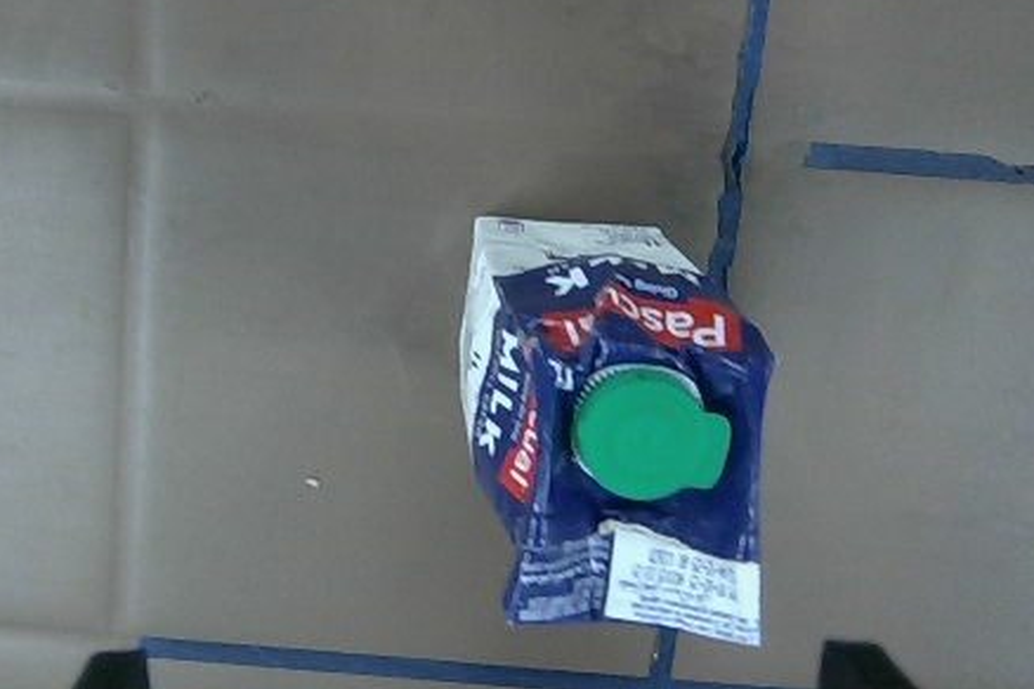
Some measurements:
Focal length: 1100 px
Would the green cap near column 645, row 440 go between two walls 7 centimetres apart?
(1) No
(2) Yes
2
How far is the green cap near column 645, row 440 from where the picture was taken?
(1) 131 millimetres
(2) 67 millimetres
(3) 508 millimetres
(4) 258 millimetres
4
